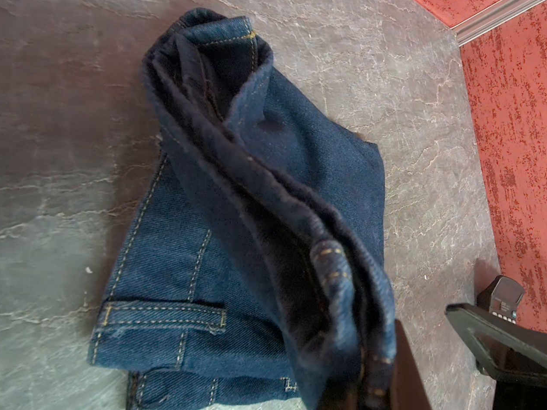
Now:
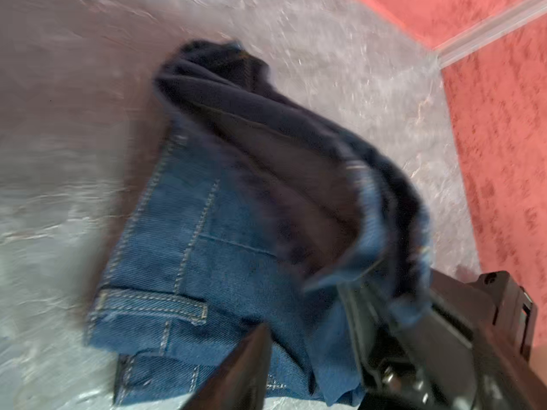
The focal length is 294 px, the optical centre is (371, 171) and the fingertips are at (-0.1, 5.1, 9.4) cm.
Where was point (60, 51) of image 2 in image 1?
[21, 12]
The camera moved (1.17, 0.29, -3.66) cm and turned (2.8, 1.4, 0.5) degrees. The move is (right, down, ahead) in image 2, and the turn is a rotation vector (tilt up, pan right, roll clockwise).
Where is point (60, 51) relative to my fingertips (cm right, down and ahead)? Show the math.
Match in image 1: (21, 12)
Lens distortion: small
Without the rotation = (21, 12) rotated by (-2.8, -1.4, -0.5) degrees = (11, 29)
Disparity in x = 11 - 60 = -49 px
Pixels from centre = 11 - 371 = -360 px
Depth = (focal length * move right - pixels from centre * move ahead) / disparity = (294 * 1.17 - (-360) * (-3.66)) / (-49) = (343.98 - 1317.6) / (-49) = -973.62 / (-49) = 19.9 cm
Right of the camera: about -21.1 cm
Down from the camera: about -7.6 cm
Offset = (right, down, depth) - fingertips = (-21.1, -7.6, 19.9) - (-0.1, 5.1, 9.4) = (-21.0, -12.7, 10.5) cm
Between the fingers? no
